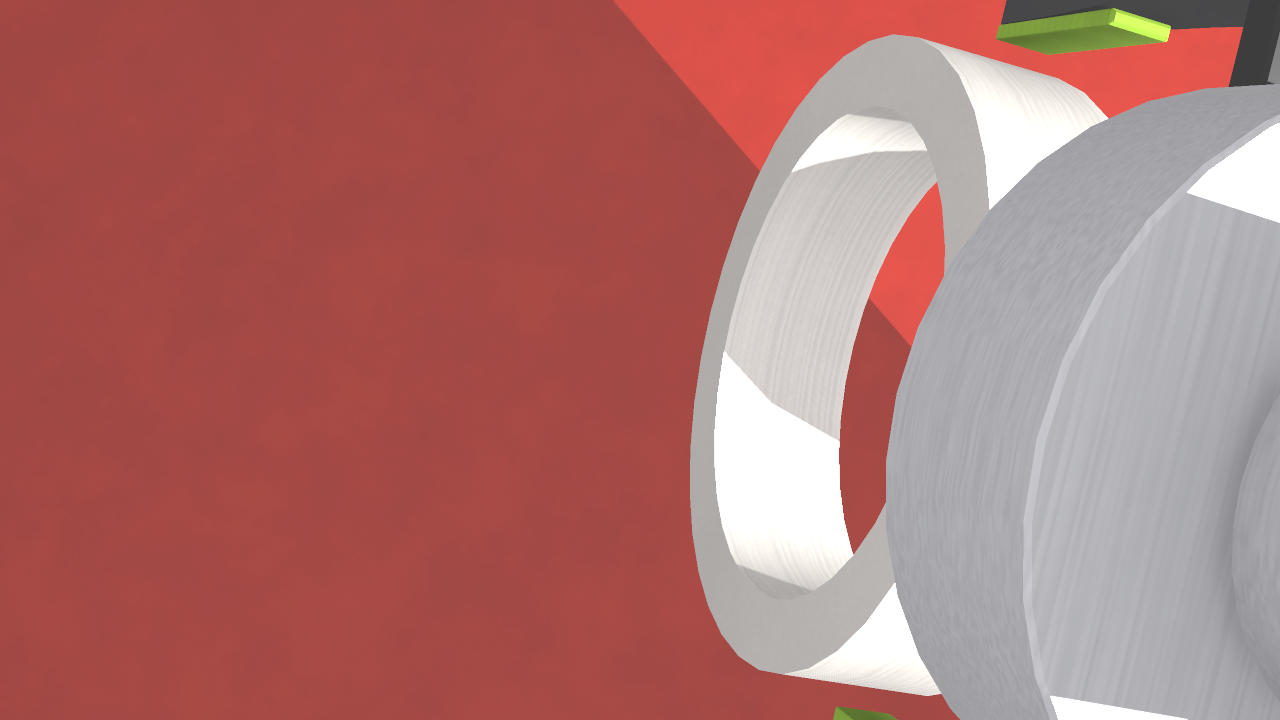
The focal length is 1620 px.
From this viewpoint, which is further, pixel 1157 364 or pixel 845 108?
pixel 845 108

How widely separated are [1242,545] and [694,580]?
99.1 centimetres

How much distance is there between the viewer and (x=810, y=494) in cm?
28.0

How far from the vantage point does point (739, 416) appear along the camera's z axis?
11.09 inches

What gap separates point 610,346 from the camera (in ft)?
3.765

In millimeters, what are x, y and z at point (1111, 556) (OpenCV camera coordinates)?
(40, 17, 137)

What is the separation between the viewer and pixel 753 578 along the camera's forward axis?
0.837ft

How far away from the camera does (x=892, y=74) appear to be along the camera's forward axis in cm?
24.0

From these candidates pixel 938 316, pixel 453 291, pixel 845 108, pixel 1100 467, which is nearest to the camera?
pixel 1100 467

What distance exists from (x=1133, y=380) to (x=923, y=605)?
0.033 m

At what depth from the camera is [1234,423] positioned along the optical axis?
0.139 m

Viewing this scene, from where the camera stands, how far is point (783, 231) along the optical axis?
27.8 cm

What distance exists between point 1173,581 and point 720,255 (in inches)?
40.39

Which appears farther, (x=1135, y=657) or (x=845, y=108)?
(x=845, y=108)

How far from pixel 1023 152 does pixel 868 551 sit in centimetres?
5.7

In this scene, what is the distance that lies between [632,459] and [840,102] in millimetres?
884

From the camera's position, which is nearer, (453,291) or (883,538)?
(883,538)

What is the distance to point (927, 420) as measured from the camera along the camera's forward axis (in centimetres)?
15.2

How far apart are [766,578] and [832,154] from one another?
0.070 metres

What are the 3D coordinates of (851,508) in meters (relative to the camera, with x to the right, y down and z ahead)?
(0.147, 0.103, 1.127)

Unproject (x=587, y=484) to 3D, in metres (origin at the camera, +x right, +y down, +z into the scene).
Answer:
(-0.037, 0.087, 1.129)

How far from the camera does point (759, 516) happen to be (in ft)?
0.894

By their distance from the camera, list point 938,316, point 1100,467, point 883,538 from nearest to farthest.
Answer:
point 1100,467, point 938,316, point 883,538
